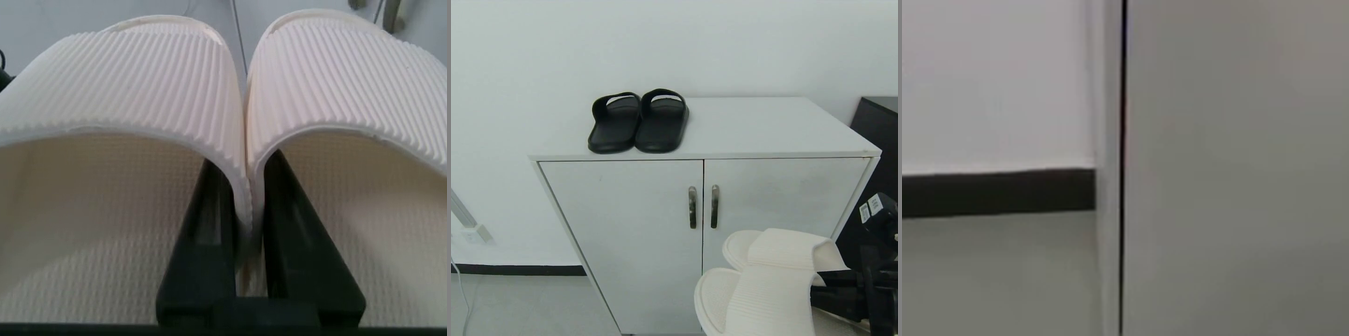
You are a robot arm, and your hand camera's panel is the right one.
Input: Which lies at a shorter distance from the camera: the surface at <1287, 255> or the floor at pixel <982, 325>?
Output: The surface at <1287, 255>
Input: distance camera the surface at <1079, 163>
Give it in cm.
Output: Approximately 93.1cm
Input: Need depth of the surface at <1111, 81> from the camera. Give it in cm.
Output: Approximately 44.7cm
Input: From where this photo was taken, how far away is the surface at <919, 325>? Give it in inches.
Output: Approximately 34.9in
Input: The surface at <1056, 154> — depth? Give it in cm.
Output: Approximately 91.9cm
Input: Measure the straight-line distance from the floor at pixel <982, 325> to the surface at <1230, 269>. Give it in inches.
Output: Approximately 14.7in
